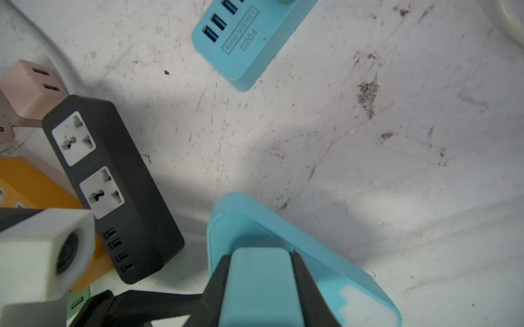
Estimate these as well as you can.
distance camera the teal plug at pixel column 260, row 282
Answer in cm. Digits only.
6.7
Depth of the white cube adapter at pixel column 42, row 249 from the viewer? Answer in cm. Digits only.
7.5
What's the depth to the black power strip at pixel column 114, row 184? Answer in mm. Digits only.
156
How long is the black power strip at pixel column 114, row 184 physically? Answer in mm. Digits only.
157
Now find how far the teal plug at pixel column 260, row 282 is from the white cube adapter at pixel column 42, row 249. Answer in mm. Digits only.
89
